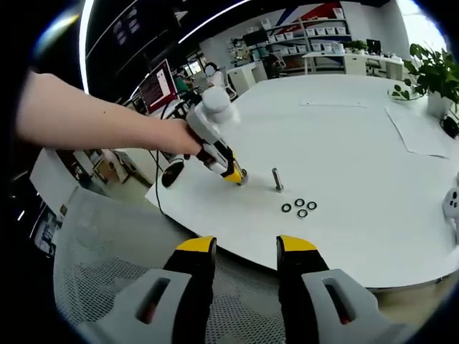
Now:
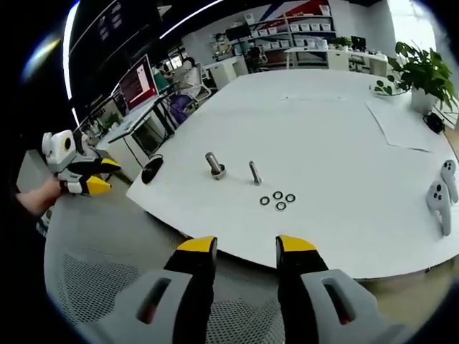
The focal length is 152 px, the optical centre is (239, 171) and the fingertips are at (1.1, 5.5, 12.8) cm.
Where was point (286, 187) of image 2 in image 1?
[307, 194]
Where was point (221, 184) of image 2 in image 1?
[242, 190]
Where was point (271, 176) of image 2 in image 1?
[293, 183]
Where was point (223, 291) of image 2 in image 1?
[232, 293]
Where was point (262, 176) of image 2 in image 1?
[284, 183]
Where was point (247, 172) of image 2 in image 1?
[270, 178]
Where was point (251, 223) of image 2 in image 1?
[271, 229]
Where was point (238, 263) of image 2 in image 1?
[248, 266]
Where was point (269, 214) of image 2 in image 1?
[290, 221]
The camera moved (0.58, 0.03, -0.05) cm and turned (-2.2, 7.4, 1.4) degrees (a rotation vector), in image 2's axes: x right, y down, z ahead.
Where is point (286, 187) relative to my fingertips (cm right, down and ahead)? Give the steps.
Same point in image 1: (307, 194)
Lens distortion: small
Without the rotation = (307, 194) rotated by (2.2, -7.4, -1.4) degrees = (285, 186)
Parallax in x = 285 − 286 = -1 px, too small to triangulate
Depth ≈ 28.7 cm
Right of the camera ≈ 9.2 cm
Down from the camera ≈ 3.2 cm
From the fingertips = (right, down, depth) − fingertips = (9.2, 3.2, 28.7) − (1.1, 5.5, 12.8) = (8.1, -2.3, 15.9) cm
Would closing now pinch that exact spot? no
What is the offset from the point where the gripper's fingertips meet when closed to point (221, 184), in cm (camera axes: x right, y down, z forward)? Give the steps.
Same point in image 1: (242, 190)
Lens distortion: small
Without the rotation = (242, 190) rotated by (2.2, -7.4, -1.4) degrees = (223, 184)
Parallax in x = 223 − 221 = 2 px, too small to triangulate
Depth ≈ 34.6 cm
Right of the camera ≈ -4.2 cm
Down from the camera ≈ 3.1 cm
From the fingertips = (right, down, depth) − fingertips = (-4.2, 3.1, 34.6) − (1.1, 5.5, 12.8) = (-5.3, -2.4, 21.8) cm
Would closing now pinch that exact spot? no
